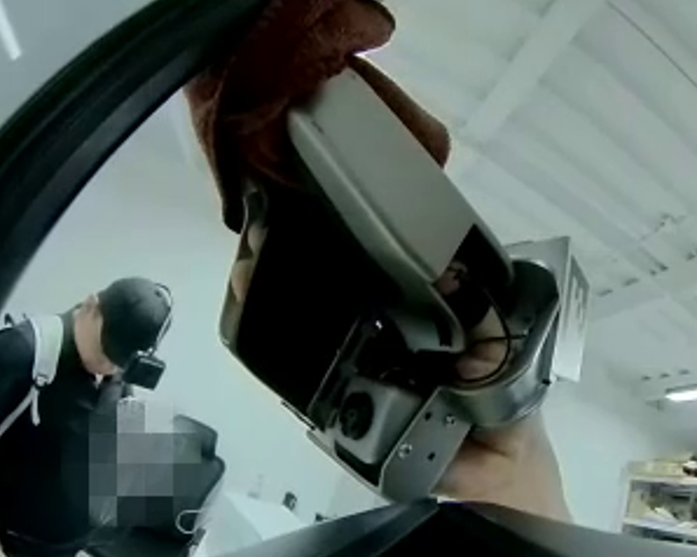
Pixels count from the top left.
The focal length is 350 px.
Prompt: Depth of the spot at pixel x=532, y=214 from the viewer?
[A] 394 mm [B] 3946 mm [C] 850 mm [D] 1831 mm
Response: [D] 1831 mm

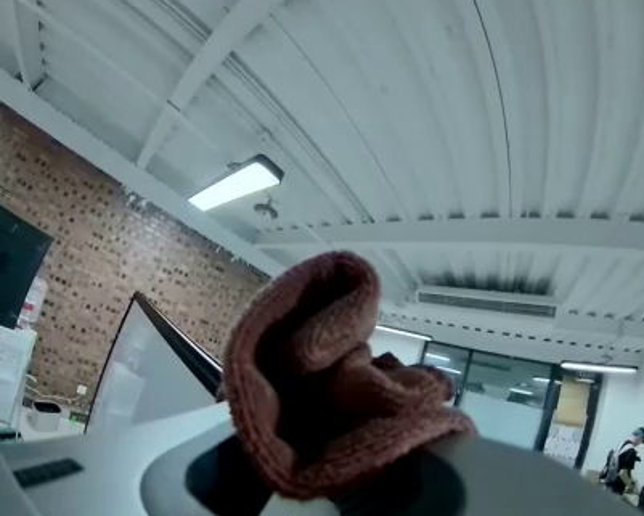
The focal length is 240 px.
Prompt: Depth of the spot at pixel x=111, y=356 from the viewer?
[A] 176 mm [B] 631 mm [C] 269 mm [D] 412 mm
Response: [D] 412 mm

